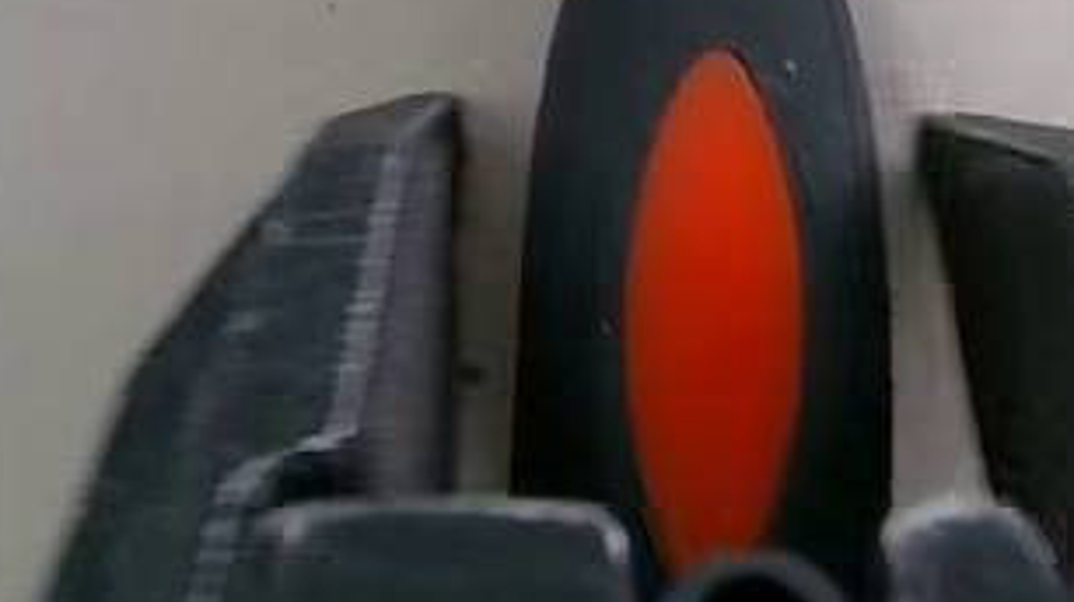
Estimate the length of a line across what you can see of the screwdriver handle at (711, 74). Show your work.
Actual size ≈ 2.3 cm
Opposite edges: (545, 67), (863, 82)
Size in pixels = √((863 − 545)² + (82 − 67)²) = 318 px
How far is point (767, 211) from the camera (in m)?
0.092
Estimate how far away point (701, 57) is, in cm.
9.8
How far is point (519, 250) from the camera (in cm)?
10.5
